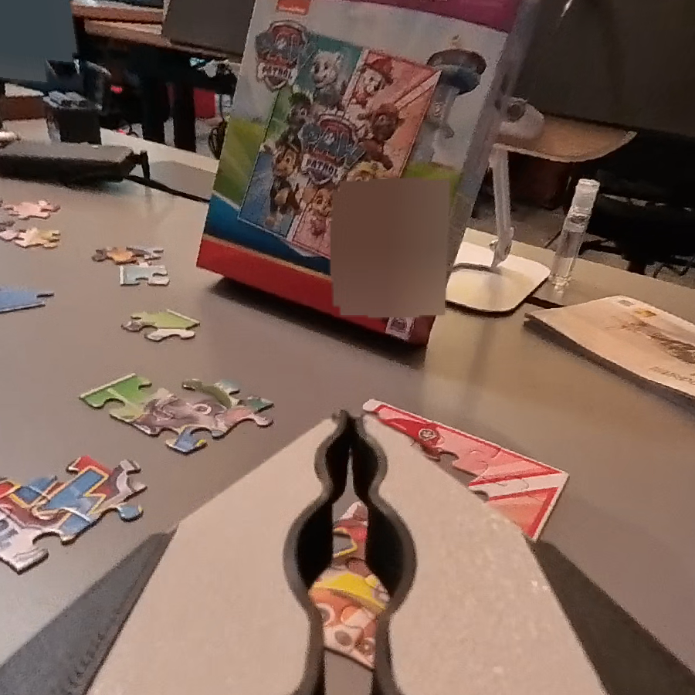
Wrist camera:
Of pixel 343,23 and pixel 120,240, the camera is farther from pixel 120,240.
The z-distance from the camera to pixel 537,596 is 7.9 cm.
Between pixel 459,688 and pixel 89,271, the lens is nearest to pixel 459,688.
